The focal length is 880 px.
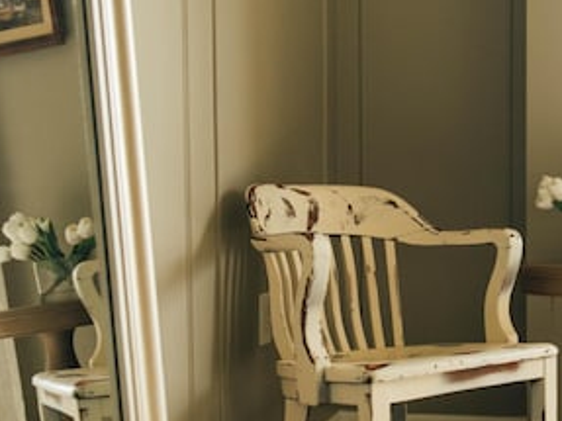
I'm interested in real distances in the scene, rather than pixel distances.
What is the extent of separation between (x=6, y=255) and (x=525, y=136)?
1.96m

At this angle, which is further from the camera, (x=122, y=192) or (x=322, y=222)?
(x=322, y=222)

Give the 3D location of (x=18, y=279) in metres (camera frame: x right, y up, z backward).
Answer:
(-0.32, -0.09, -1.14)

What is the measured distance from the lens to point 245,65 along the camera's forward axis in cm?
238

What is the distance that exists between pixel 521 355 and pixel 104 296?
0.98m

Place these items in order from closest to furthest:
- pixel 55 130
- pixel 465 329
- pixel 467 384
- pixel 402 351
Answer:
pixel 55 130 < pixel 467 384 < pixel 402 351 < pixel 465 329

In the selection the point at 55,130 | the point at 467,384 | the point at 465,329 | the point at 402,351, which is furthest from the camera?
the point at 465,329

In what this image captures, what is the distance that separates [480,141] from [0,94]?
2.09 meters

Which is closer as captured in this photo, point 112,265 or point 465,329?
point 112,265

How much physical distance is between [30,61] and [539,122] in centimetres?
180

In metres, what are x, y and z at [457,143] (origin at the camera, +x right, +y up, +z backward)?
(0.61, 0.23, -2.99)

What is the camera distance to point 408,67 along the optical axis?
304cm

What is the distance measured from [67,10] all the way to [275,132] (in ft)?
4.18

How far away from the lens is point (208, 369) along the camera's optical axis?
208 cm

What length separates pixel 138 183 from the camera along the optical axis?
1.41 meters

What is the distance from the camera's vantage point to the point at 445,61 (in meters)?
3.00

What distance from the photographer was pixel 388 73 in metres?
3.06

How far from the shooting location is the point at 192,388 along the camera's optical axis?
6.55 feet

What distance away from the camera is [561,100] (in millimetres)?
2608

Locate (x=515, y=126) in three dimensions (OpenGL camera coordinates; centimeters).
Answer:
(80, 29, -292)

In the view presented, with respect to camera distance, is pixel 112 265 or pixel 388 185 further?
pixel 388 185

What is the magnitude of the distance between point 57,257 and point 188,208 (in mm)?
777

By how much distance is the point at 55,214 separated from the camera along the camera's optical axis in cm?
124
